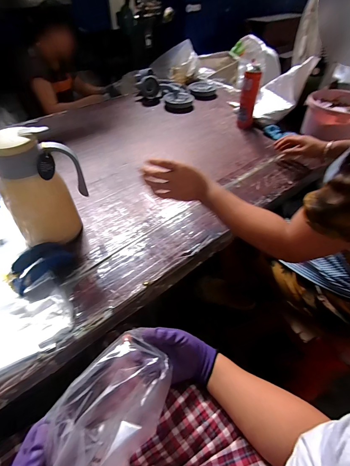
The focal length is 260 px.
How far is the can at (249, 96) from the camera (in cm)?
102.1
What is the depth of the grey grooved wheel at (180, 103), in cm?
125.1
